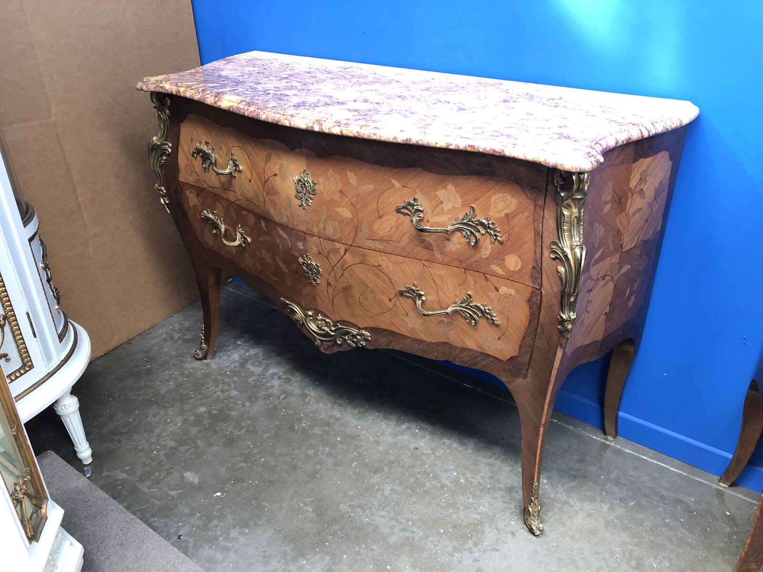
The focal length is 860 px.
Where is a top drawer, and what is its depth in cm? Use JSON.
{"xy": [370, 202], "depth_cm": 199.5}
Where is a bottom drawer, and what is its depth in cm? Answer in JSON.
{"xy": [369, 280], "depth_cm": 209.8}
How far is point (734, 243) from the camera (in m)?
2.089
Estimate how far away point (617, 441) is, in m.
2.478
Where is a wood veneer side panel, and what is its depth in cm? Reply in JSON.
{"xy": [630, 240], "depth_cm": 199.9}
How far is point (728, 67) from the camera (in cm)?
195.6
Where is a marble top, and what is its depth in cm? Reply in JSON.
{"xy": [427, 105], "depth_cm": 202.5}
